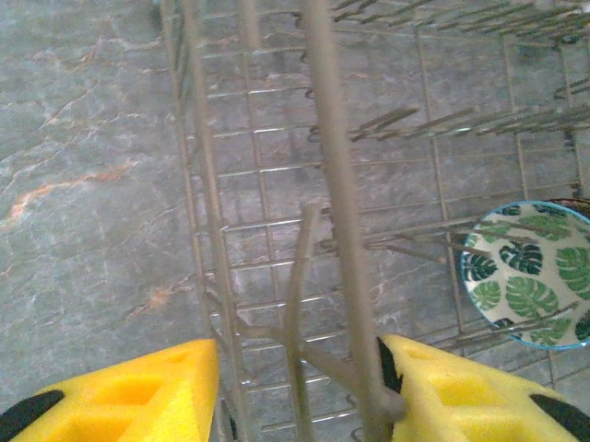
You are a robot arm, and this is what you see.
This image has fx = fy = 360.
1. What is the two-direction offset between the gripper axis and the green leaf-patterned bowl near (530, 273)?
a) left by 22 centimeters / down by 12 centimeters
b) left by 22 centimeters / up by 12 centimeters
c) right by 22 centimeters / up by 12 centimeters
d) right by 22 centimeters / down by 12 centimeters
d
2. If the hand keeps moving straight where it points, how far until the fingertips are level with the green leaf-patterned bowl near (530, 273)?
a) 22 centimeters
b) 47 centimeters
a
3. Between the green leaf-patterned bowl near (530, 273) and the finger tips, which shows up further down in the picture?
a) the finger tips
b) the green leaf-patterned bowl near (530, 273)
a
